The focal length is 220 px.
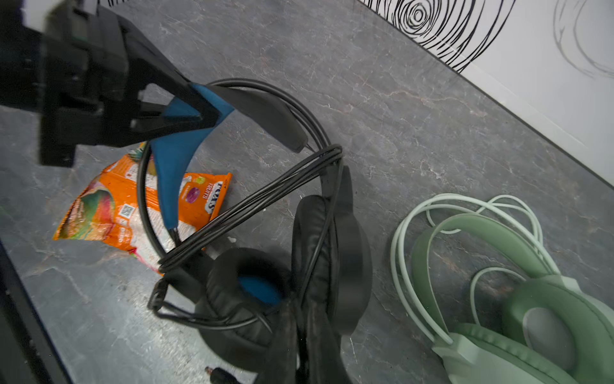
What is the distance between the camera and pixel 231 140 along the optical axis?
1.059 ft

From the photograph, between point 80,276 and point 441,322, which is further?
point 80,276

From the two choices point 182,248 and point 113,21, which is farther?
point 182,248

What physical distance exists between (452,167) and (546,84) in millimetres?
245

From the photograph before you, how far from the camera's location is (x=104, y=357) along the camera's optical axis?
8.51 inches

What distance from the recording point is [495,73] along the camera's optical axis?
0.427 metres

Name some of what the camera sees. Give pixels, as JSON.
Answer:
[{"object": "thin black cable", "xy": [265, 196]}]

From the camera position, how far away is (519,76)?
40.4 centimetres

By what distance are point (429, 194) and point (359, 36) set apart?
0.337m

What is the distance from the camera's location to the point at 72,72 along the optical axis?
9.8cm

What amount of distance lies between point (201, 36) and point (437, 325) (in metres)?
0.536

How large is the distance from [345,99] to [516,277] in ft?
1.146

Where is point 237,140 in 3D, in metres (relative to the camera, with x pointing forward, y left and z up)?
(0.323, 0.094, 0.070)

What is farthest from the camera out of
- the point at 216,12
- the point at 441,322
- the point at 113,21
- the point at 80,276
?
the point at 216,12

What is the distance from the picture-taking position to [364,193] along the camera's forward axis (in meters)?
0.314

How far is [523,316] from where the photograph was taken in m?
0.247

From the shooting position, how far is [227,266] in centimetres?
19.0

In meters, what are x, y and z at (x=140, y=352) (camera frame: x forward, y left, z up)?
(0.221, 0.165, -0.156)
